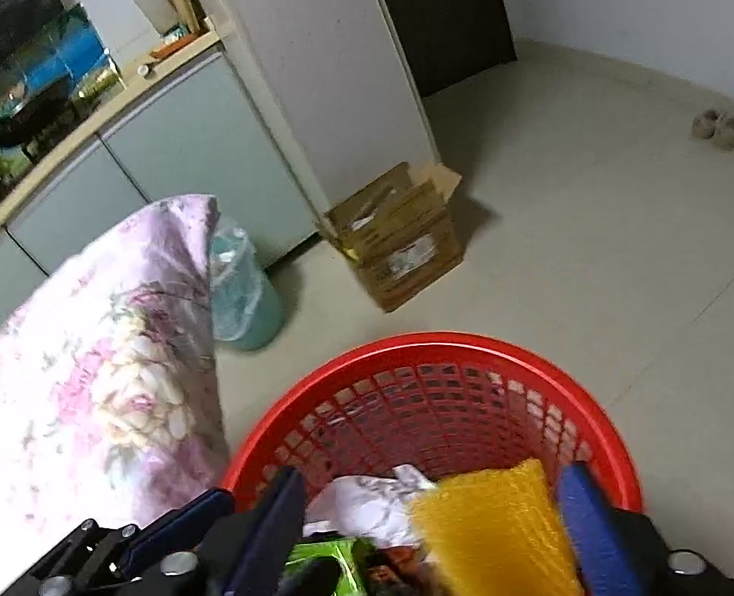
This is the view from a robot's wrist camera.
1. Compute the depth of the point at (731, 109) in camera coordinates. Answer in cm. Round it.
About 122 centimetres
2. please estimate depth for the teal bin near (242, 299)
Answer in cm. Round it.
About 118 centimetres
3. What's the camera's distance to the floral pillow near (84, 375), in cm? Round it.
About 33 centimetres
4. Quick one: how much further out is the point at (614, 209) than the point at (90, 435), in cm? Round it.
About 87 centimetres
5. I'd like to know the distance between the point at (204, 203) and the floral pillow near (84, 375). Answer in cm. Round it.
About 27 centimetres
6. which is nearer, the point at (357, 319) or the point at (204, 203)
The point at (204, 203)
